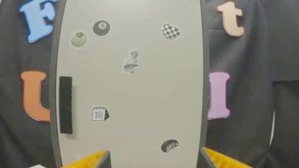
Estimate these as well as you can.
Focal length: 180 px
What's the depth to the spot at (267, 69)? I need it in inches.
It's about 37.1 inches away.
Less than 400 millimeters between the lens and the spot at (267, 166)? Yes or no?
no
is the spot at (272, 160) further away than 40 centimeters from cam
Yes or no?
yes
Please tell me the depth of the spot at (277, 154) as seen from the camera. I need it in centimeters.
The spot at (277, 154) sits about 83.8 centimeters away.
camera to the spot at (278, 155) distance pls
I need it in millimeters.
That's 823 millimeters.
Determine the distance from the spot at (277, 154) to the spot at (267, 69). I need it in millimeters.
Best guess: 609 millimeters.
